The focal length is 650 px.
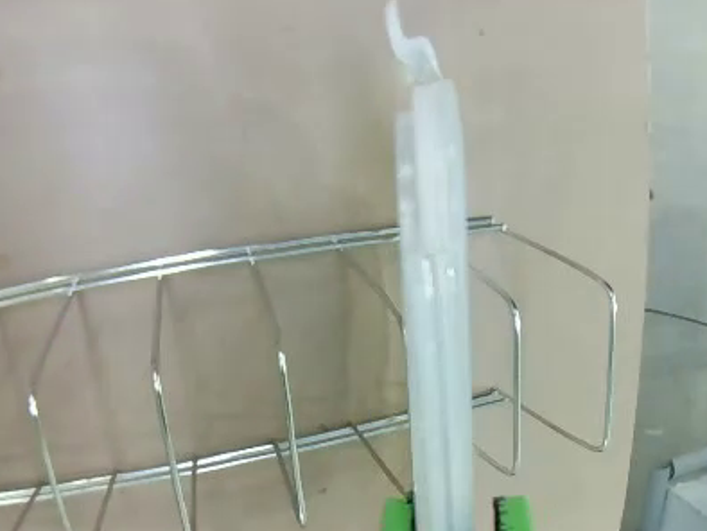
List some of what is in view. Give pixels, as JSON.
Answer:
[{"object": "wire rack", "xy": [180, 415]}, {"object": "clear plastic lid", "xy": [435, 325]}]

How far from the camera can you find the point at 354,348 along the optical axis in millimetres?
275

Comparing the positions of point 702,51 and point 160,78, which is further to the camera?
point 702,51

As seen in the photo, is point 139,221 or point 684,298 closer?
point 139,221

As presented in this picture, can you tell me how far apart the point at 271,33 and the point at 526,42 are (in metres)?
0.106

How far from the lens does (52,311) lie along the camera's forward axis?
25.6 centimetres

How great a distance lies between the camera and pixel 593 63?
26.9cm

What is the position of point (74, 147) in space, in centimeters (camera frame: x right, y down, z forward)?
(-11.3, -4.9, 24.7)

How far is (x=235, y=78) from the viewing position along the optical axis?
25.2 cm

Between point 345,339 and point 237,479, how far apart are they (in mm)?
80

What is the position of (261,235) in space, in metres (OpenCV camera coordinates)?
(-0.037, -0.012, 0.263)

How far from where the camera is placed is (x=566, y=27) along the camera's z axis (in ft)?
0.870

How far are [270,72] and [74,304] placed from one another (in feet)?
0.404

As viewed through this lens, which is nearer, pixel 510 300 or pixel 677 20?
pixel 510 300

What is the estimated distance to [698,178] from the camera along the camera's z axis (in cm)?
121.0

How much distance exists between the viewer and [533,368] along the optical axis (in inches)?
11.34

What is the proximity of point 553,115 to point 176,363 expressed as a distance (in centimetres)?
19.2

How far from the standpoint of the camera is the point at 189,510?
0.275 metres
